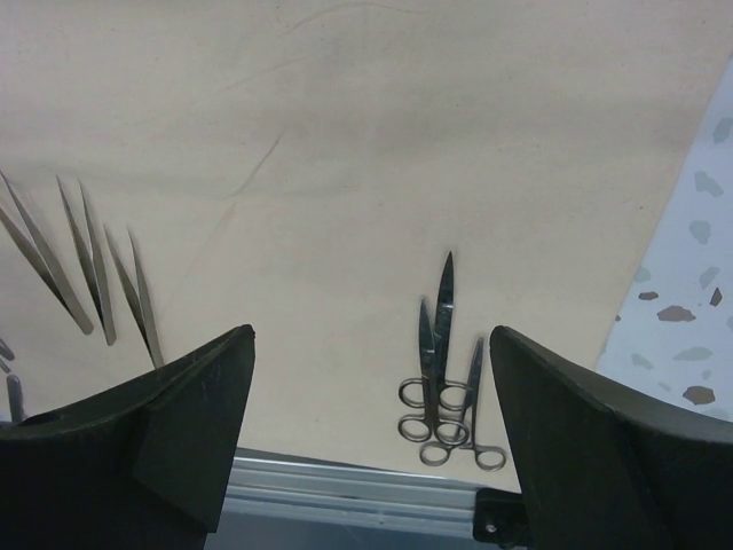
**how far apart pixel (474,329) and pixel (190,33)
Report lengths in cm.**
The actual distance between pixel (474,329) and pixel (190,33) is close to 22.2 cm.

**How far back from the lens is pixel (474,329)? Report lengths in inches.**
Pixel (474,329) sits 11.2 in from the camera.

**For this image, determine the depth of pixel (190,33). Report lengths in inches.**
In this image, the depth of pixel (190,33) is roughly 8.3 in.

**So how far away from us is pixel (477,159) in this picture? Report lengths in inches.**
Relative to the camera, pixel (477,159) sits at a depth of 8.8 in.

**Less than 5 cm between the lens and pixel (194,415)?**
no

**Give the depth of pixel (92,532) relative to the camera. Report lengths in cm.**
Along the camera's viewing axis, pixel (92,532) is 6.7 cm out.

